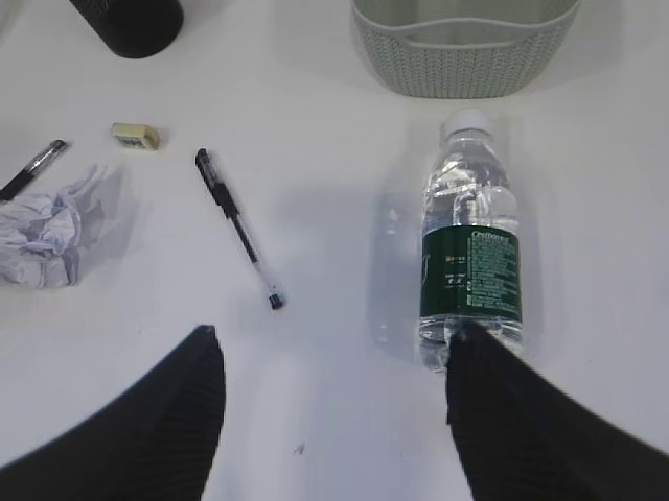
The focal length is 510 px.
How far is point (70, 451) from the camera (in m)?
0.07
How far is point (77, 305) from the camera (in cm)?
40.0
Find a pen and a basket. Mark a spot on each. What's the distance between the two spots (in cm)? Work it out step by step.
Pen: at (222, 195), depth ~ 40.5 cm
Basket: at (452, 49), depth ~ 33.5 cm
Gap across the image ~ 18.8 cm
Depth gap = 40.5 - 33.5 = 7.0 cm
Total distance = sqrt(gap across the image**2 + depth gap**2) = sqrt(18.8**2 + 7.0**2) = 20.1 cm
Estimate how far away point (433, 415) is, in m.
0.33
